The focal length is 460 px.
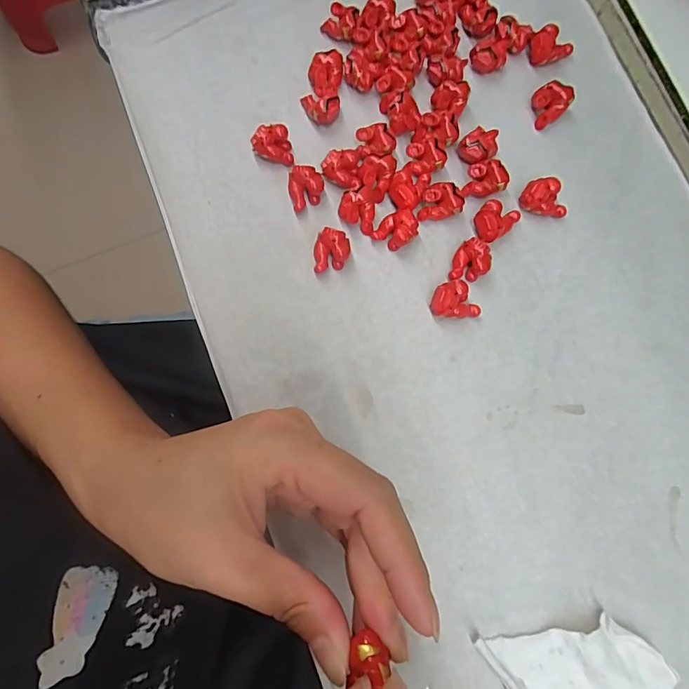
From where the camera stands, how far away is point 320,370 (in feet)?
0.733

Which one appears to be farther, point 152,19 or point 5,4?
point 5,4

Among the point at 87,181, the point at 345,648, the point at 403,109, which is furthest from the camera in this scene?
the point at 87,181

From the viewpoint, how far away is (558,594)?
0.675 ft

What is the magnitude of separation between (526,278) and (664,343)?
0.243 ft

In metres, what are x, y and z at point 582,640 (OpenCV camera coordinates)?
(0.100, 0.125, 0.193)

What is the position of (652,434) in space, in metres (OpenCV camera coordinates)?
(0.149, 0.043, 0.220)

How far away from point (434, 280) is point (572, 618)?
0.167m

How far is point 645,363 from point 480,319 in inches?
3.30

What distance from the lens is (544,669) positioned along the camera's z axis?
0.645ft

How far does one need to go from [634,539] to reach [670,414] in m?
0.062

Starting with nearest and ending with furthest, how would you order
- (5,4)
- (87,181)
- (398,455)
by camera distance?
(398,455)
(5,4)
(87,181)

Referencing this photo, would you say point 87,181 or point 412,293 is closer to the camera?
point 412,293

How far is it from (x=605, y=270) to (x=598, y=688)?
0.627ft

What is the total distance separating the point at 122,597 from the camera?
19.0 cm

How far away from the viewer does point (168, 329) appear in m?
0.364

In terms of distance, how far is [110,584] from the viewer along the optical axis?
0.187 metres

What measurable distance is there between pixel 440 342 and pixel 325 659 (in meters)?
0.143

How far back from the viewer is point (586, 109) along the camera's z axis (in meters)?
0.254

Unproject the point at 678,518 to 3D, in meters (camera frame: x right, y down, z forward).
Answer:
(0.155, 0.081, 0.212)

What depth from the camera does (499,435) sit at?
221 millimetres

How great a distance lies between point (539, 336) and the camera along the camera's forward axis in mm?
231

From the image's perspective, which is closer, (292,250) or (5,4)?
(292,250)
